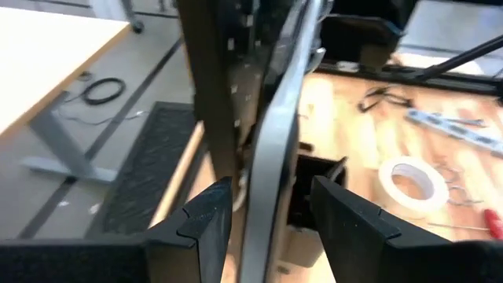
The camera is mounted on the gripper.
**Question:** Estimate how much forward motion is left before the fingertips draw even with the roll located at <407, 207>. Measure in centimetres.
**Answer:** Close to 27.6 cm.

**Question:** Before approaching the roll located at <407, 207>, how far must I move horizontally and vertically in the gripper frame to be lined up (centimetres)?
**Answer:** It's 25.4 cm to the right and 19.6 cm down in the gripper's frame.

